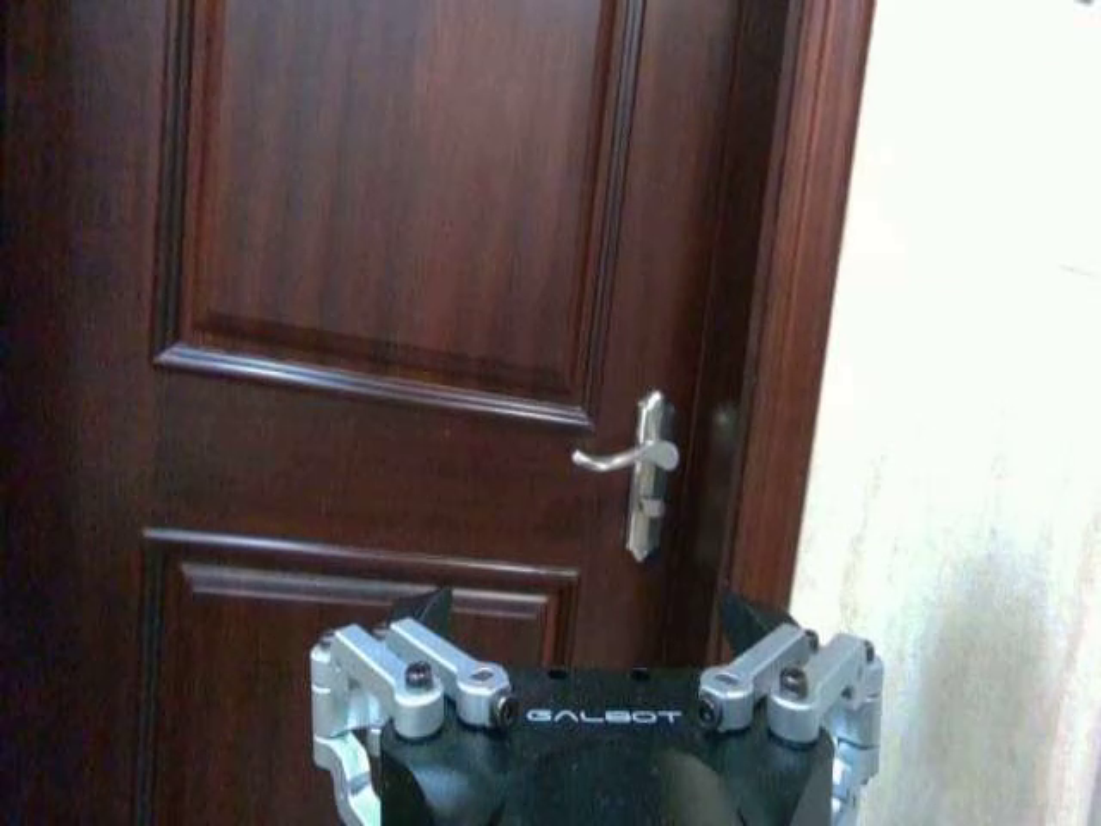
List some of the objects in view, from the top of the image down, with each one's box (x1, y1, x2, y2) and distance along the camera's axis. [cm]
- brown wooden door: [7, 0, 786, 823], 55.6 cm
- silver door handle: [571, 391, 680, 561], 58.9 cm

